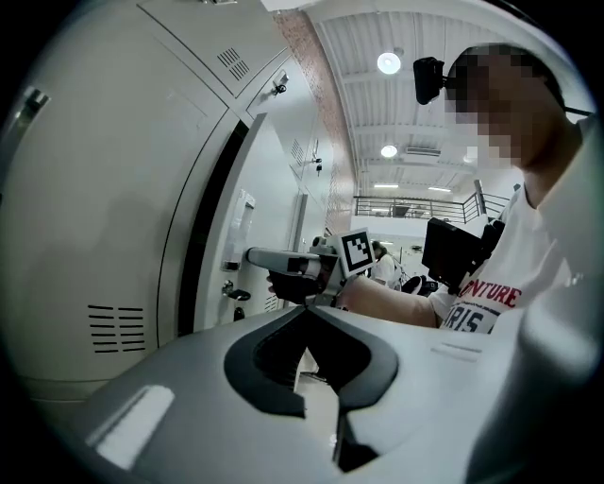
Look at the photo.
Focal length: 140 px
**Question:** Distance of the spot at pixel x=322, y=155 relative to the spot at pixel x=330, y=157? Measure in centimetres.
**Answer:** I'd say 15.9cm.

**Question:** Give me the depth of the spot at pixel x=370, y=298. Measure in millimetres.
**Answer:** Roughly 220mm from the viewpoint.

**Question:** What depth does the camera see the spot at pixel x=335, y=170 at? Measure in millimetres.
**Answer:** Depth: 2571mm.

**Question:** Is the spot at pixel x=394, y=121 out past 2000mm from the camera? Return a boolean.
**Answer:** True

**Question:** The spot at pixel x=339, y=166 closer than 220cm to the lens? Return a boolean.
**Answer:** False

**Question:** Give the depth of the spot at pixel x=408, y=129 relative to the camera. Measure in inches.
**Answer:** Around 122.4in.

